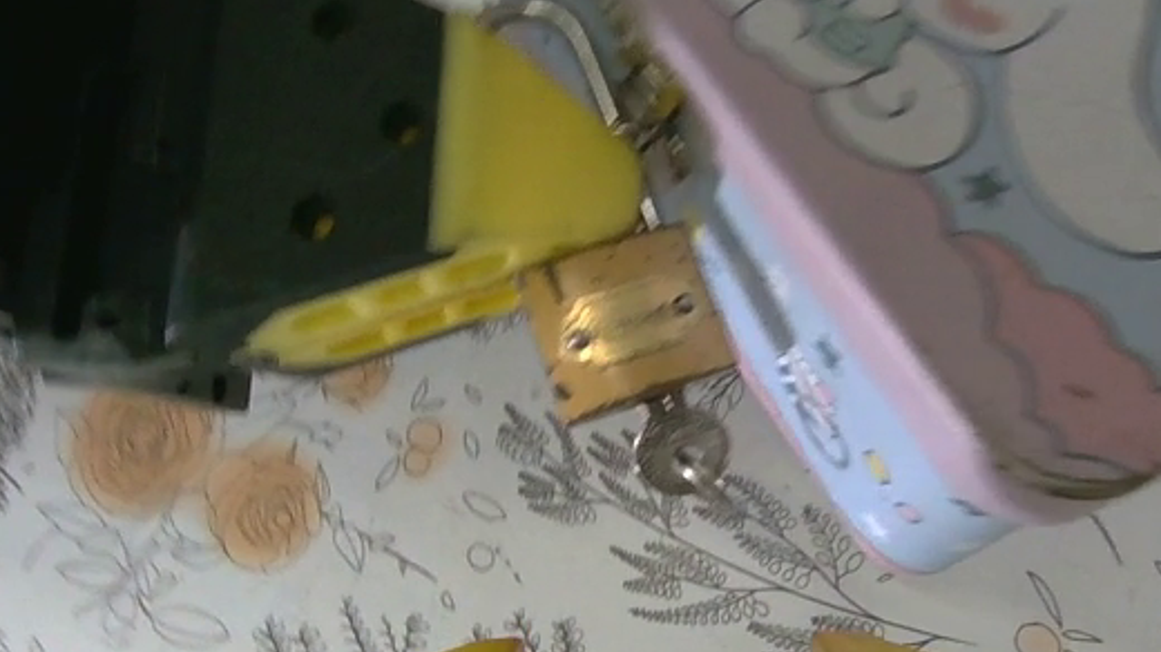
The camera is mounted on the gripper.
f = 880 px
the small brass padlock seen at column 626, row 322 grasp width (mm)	29
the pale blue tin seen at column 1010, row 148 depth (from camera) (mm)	109
